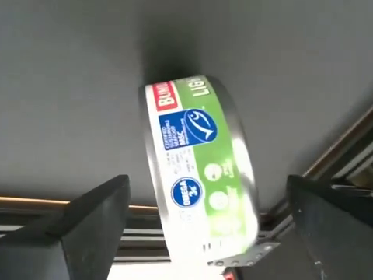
Do the fingers need to come up or go down in the wrist cam's view to aim at the green-labelled tin @ (201, 168)? Up, toward the green-labelled tin @ (201, 168).
How much left-right adjustment before the fingers are lined up with the green-labelled tin @ (201, 168) (centimetres)? Something like 0.3 centimeters left.
